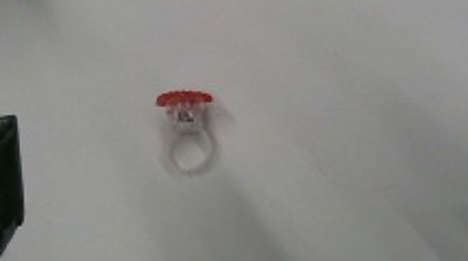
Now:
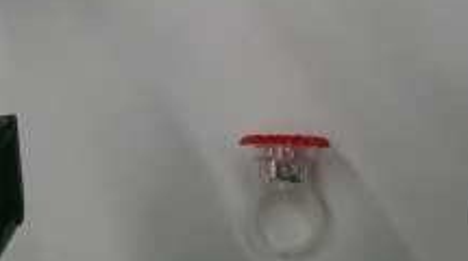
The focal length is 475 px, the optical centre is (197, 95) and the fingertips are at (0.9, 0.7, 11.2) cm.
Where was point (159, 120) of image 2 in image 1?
[104, 99]
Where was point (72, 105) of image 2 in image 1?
[42, 100]
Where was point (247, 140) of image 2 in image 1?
[159, 99]
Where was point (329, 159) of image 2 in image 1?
[214, 109]
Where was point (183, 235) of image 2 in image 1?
[122, 170]
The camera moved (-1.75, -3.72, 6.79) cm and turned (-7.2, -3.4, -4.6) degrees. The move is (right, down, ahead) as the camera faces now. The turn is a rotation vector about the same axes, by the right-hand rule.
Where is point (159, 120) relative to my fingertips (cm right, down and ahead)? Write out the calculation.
Match in image 1: (104, 99)
Lens distortion: small
Corrected for the turn = (104, 99) rotated by (7.2, 3.4, 4.6) degrees = (135, 33)
Disparity in y = 33 - 120 = -87 px
Pixels from centre = 33 - 95 = -62 px
Depth = (focal length · move down - pixels from centre · move ahead) / disparity = (475 · (-3.72) - (-62) · 6.79) / (-87) = (-1767 - (-420.98)) / (-87) = -1346.02 / (-87) = 15.5 cm
Right of the camera = (x - centre x) · depth / focal length = (159 - 197) · 15.5 / 475 = -1.2 cm
Down from the camera = (y - centre y) · depth / focal length = (120 - 95) · 15.5 / 475 = 0.8 cm
Offset = (right, down, depth) - fingertips = (-1.2, 0.8, 15.5) - (0.9, 0.7, 11.2) = (-2.1, 0.1, 4.3) cm
Between the fingers? no
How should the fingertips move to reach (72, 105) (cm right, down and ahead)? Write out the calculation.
Match in image 1: (42, 100)
Lens distortion: small
Corrected for the turn = (42, 100) rotated by (7.2, 3.4, 4.6) degrees = (74, 29)
Disparity in y = 29 - 105 = -76 px
Pixels from centre = 29 - 95 = -66 px
Depth = (focal length · move down - pixels from centre · move ahead) / disparity = (475 · (-3.72) - (-66) · 6.79) / (-76) = (-1767 - (-448.14)) / (-76) = -1318.86 / (-76) = 17.4 cm
Right of the camera = (x - centre x) · depth / focal length = (72 - 197) · 17.4 / 475 = -4.6 cm
Down from the camera = (y - centre y) · depth / focal length = (105 - 95) · 17.4 / 475 = 0.4 cm
Offset = (right, down, depth) - fingertips = (-4.6, 0.4, 17.4) - (0.9, 0.7, 11.2) = (-5.5, -0.3, 6.2) cm
Between the fingers? no
